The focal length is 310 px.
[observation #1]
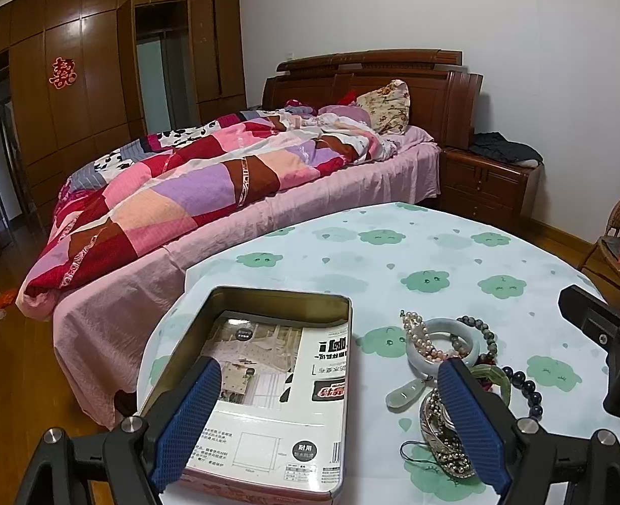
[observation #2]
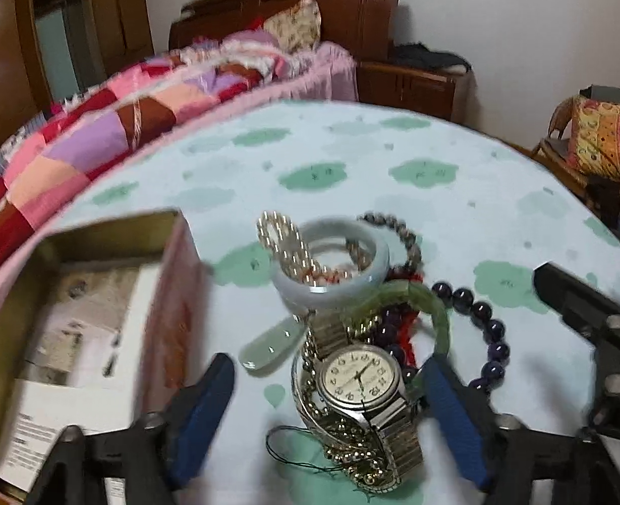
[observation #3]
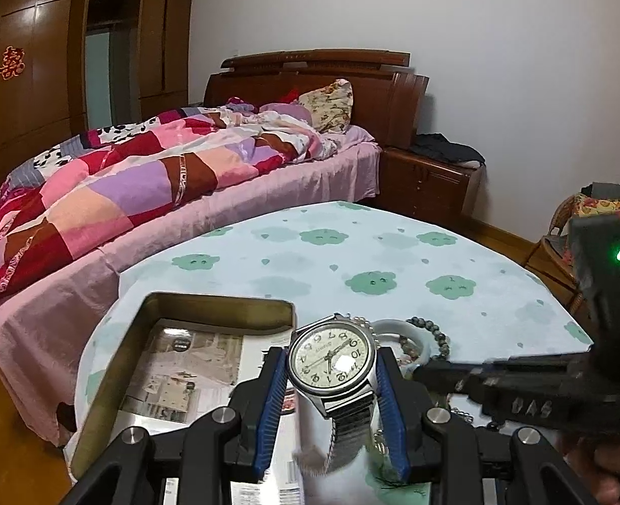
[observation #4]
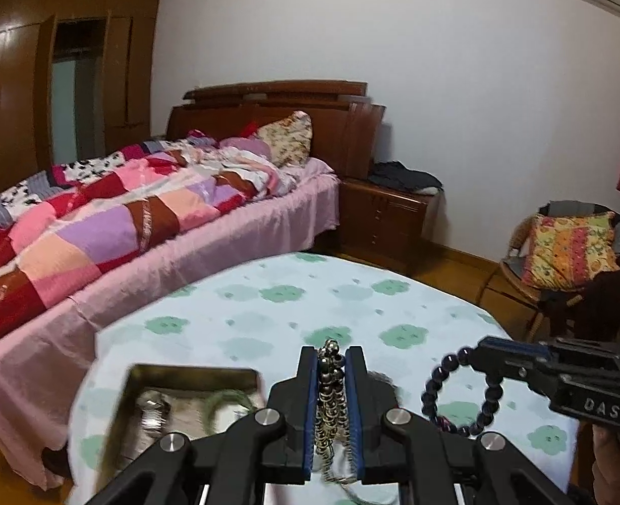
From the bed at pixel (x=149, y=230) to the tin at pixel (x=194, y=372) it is 78.4 centimetres.
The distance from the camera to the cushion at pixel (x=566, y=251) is 89.4 centimetres.
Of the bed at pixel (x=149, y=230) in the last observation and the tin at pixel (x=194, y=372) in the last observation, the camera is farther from the bed.
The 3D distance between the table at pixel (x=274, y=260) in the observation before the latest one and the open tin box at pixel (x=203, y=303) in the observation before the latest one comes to 14.8 centimetres.
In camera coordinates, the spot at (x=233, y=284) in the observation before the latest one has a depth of 37.4 centimetres.
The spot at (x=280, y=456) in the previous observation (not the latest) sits 19.1 centimetres from the camera.
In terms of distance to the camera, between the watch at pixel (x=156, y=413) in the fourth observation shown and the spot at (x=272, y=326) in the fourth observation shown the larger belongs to the spot at (x=272, y=326) in the fourth observation shown.
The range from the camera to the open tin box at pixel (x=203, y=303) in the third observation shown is 29.0 centimetres.
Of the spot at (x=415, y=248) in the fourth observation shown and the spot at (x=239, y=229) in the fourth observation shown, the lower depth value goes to the spot at (x=239, y=229) in the fourth observation shown.
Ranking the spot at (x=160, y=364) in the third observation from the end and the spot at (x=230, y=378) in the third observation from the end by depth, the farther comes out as the spot at (x=160, y=364) in the third observation from the end.
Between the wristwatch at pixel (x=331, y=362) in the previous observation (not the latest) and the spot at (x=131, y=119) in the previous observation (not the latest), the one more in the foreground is the wristwatch at pixel (x=331, y=362) in the previous observation (not the latest).
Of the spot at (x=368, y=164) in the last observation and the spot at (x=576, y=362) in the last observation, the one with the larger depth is the spot at (x=368, y=164) in the last observation.
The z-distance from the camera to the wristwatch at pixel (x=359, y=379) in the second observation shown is 12.0 centimetres.
